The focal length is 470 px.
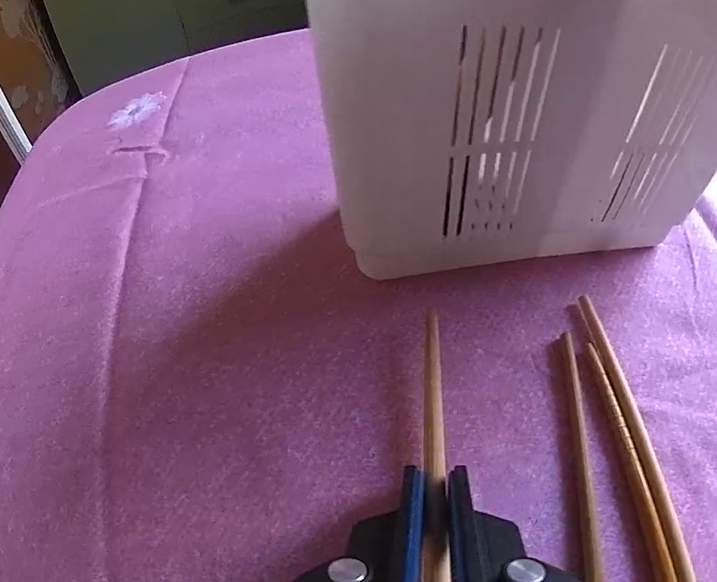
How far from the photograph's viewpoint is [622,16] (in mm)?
82

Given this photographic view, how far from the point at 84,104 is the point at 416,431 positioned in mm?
353

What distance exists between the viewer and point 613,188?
135 millimetres

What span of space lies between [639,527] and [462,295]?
0.099 metres

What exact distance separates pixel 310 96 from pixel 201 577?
236 mm

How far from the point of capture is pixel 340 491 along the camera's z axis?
127 mm

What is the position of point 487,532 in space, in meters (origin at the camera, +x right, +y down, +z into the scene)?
(0.026, 0.050, 0.084)

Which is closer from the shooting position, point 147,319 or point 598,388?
point 598,388

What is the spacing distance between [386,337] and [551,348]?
0.184ft

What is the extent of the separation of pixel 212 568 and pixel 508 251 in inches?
5.68

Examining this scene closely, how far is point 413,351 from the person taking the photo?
0.495ft

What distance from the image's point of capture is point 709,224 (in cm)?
17.5

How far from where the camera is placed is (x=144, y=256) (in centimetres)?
19.1

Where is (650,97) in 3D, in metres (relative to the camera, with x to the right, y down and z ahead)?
(0.076, -0.058, 0.102)

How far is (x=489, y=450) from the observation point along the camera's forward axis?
0.129 metres

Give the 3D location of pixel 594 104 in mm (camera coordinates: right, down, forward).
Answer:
(60, -52, 106)

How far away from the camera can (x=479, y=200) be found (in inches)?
5.38

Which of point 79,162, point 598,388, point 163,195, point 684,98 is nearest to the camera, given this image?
point 684,98

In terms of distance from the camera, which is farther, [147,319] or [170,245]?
[170,245]

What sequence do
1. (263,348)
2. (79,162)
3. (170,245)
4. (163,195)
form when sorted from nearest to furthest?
(263,348)
(170,245)
(163,195)
(79,162)

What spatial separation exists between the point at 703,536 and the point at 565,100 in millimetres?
139

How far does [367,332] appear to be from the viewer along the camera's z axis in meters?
0.157

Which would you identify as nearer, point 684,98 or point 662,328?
point 684,98
